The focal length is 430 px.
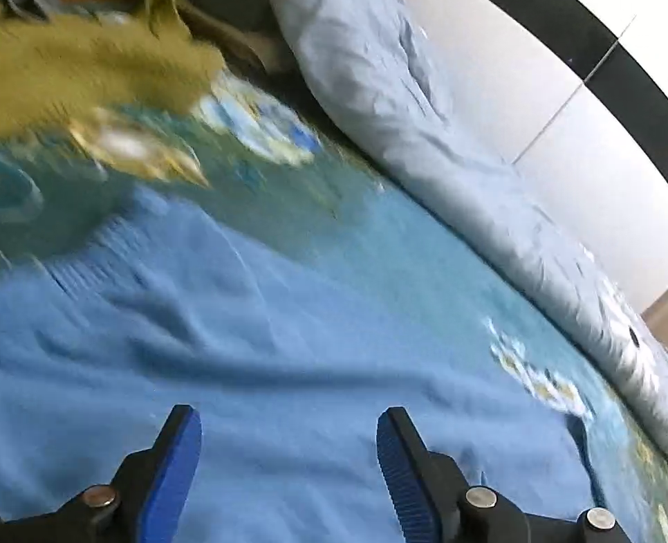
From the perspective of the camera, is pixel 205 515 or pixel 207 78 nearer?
pixel 205 515

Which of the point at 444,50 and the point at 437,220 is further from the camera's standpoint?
the point at 444,50

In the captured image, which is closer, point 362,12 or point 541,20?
point 362,12

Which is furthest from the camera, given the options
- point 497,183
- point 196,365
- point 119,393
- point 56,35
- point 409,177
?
point 497,183

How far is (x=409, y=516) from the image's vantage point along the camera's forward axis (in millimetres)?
86

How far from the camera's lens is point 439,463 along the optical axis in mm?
88

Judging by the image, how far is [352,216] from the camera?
0.440 m

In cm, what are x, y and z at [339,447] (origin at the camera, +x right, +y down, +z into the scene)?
(0.4, 8.8, 20.2)

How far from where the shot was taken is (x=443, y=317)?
1.336 ft

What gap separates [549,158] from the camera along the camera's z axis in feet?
5.334

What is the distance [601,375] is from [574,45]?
56.82 inches

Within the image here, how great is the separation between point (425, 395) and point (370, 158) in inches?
15.45

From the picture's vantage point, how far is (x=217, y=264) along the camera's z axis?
0.217 meters

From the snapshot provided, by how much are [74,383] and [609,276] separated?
84.27 inches

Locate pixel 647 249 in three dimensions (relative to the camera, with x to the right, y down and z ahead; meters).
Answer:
(1.495, -0.133, 1.620)

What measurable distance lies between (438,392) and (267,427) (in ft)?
0.559

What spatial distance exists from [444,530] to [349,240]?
33.8cm

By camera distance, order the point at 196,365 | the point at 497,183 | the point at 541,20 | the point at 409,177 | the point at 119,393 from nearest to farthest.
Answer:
1. the point at 119,393
2. the point at 196,365
3. the point at 409,177
4. the point at 497,183
5. the point at 541,20

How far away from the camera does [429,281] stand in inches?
17.48

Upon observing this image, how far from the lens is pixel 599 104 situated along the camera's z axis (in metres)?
1.453

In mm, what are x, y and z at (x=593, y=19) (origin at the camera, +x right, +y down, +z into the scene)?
(1106, -1049, 1295)

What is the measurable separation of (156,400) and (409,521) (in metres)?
0.112

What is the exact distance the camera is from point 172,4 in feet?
1.364
